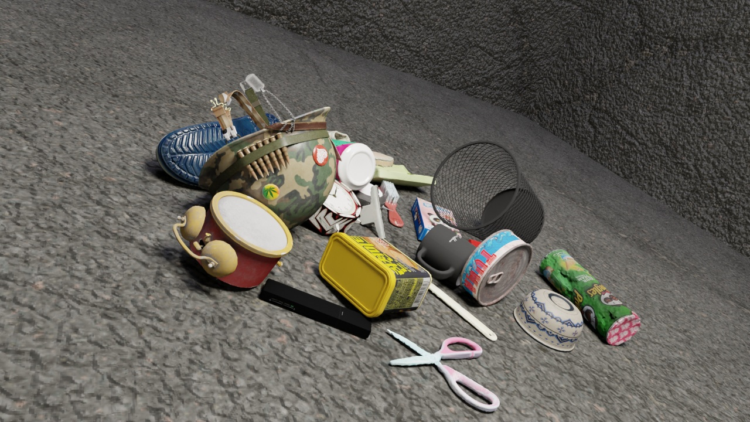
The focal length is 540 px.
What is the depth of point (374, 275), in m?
0.740
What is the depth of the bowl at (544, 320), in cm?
92.3
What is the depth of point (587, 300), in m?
1.023
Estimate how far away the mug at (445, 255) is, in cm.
93.1
